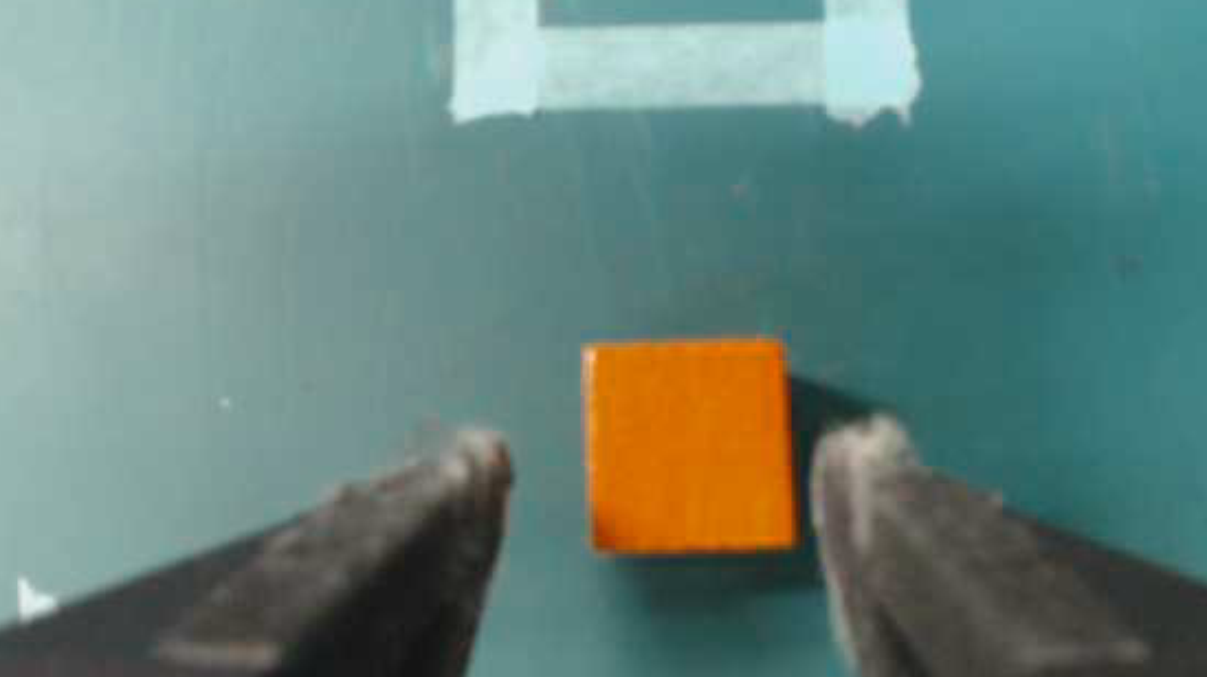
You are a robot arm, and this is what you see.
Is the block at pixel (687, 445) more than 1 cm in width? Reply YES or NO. YES
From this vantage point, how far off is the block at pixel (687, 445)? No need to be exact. ~7 in
